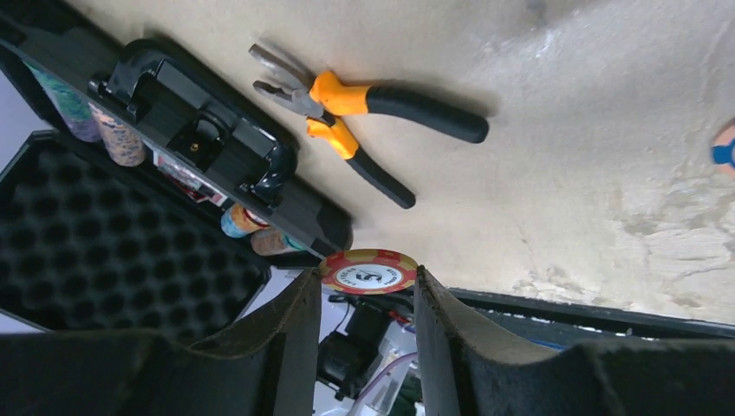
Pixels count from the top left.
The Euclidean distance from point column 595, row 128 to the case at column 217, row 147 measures 26.1cm.
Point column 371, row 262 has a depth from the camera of 14.0cm.
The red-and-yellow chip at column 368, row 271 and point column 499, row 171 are 10.2cm apart.
